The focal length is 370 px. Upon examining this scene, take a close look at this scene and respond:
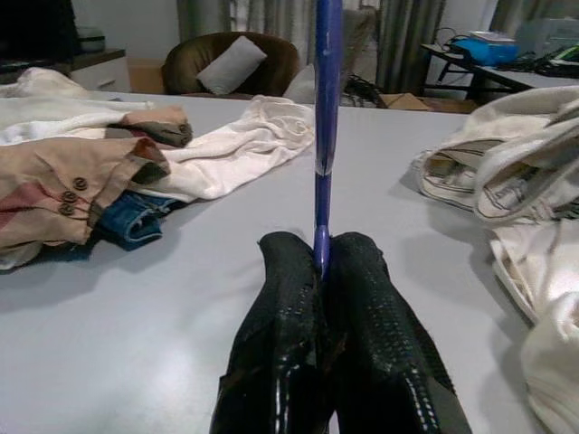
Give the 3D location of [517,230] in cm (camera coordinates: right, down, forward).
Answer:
(20.2, 1.5, 31.9)

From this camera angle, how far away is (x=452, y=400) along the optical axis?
0.190 feet

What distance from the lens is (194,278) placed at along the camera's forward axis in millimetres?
285

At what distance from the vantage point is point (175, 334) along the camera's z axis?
0.238m

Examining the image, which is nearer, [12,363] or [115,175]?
[12,363]

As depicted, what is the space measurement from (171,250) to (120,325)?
87 mm

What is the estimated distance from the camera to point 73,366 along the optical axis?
21.3 cm

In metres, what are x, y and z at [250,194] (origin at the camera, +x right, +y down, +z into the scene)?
(-0.046, -0.021, 0.414)

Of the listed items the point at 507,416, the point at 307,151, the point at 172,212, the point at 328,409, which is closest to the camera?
the point at 328,409

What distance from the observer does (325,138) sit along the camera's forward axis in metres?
0.086

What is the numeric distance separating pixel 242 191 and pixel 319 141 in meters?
0.339

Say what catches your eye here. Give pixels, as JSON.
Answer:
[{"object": "wire", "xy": [326, 90]}]

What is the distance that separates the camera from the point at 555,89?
49.2 centimetres

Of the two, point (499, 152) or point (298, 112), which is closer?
point (499, 152)

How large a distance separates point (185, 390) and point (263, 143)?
36.1cm

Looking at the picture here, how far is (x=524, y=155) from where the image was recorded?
0.300 m

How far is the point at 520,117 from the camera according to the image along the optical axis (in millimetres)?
487

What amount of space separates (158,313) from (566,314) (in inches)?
10.25
